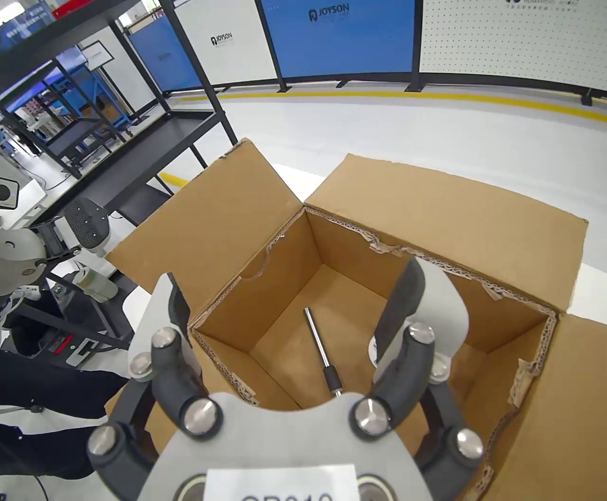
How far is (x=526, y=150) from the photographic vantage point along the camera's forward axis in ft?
4.06

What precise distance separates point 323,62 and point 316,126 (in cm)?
78.1

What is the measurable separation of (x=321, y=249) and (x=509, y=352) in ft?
0.92

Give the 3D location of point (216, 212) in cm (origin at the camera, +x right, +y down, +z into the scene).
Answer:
(-10.5, -4.8, 29.3)

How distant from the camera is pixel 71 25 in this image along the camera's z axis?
39.9cm

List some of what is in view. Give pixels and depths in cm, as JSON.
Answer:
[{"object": "slim silver metal rod", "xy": [319, 341], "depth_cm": 37.0}]

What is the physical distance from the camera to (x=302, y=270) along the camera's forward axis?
414 millimetres

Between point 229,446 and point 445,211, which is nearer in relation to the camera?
point 229,446

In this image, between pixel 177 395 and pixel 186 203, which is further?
pixel 186 203

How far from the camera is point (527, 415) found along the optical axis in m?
0.16

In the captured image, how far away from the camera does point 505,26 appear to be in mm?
1288

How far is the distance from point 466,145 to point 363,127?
0.72m

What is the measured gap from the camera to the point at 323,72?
7.145 feet

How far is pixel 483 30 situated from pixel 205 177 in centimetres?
226.2

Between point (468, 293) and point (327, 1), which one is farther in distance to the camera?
point (327, 1)

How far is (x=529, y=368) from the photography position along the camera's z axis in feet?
0.58

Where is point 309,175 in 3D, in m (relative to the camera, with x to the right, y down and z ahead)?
(0.029, -0.207, 0.637)

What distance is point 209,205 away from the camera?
28.9 centimetres
